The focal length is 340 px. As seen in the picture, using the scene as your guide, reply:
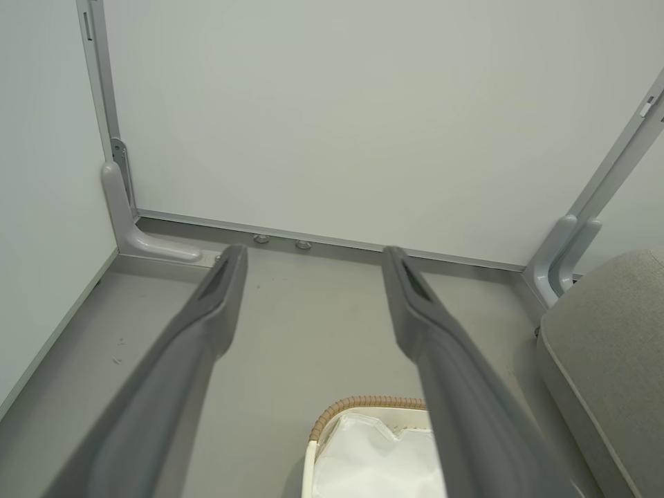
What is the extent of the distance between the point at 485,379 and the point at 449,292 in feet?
2.646

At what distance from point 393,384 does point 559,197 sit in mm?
525

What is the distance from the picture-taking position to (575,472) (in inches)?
21.38

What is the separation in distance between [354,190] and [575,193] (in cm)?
46.6

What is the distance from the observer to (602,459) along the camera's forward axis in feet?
1.611

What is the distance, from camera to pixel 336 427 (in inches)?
15.73

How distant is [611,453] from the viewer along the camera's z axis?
1.552 ft

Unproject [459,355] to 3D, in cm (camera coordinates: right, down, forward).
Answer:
(2.6, 2.2, 7.1)

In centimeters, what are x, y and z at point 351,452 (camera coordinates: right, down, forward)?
(2.3, 24.8, 41.7)

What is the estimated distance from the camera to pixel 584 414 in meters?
0.524

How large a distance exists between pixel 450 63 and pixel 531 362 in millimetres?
595

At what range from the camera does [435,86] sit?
1.911 feet

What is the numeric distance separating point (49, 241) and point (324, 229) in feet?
1.634

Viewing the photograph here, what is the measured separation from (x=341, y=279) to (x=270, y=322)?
0.207m

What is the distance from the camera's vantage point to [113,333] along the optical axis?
0.554 metres

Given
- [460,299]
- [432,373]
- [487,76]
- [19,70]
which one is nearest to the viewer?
[432,373]

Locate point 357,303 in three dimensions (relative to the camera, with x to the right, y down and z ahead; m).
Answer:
(0.055, 0.116, 0.740)

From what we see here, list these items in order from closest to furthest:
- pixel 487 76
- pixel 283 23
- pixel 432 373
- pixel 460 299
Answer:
1. pixel 432 373
2. pixel 283 23
3. pixel 487 76
4. pixel 460 299

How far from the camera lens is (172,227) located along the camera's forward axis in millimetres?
775

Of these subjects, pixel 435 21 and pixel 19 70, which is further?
pixel 435 21

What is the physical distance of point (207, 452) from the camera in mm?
458

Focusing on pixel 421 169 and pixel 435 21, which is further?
pixel 421 169

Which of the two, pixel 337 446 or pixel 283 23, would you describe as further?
pixel 283 23
